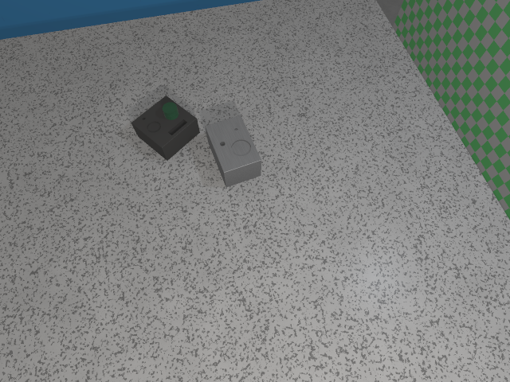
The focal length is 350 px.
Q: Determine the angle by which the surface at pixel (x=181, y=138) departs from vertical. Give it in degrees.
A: 0
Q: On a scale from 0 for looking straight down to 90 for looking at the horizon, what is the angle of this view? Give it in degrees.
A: 26
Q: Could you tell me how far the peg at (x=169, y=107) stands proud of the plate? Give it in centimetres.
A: 1.6
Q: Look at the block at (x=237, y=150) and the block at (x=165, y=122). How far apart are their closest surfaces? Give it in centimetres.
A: 2.6
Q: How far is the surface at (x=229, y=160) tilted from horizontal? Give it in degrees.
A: 0
